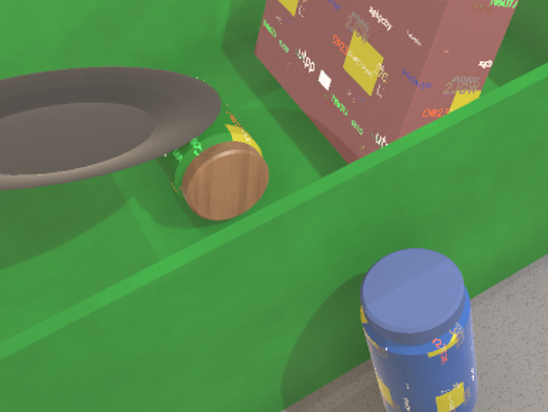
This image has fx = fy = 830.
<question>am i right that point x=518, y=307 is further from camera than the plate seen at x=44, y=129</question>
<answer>nope</answer>
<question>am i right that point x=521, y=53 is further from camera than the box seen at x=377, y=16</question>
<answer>yep</answer>
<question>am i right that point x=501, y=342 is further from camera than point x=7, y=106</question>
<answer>nope</answer>
